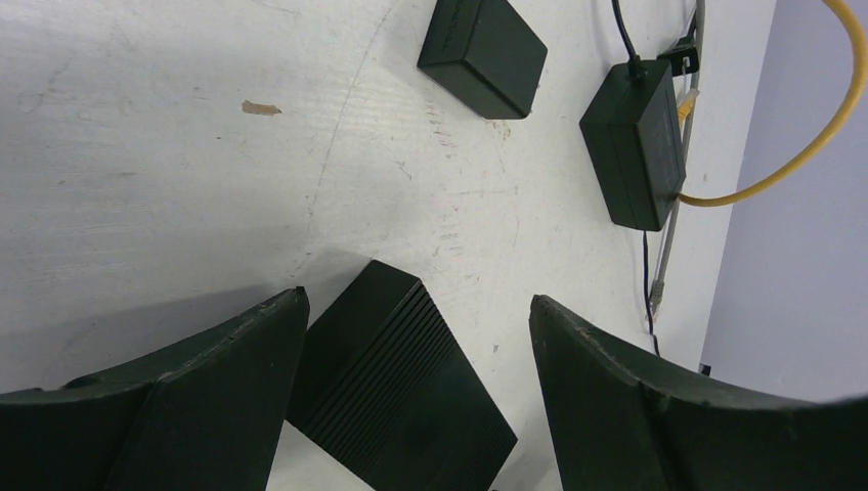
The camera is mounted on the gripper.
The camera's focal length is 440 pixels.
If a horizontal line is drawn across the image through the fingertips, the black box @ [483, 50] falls above it.
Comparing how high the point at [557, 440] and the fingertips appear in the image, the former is lower.
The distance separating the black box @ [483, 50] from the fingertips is 3.8 inches.
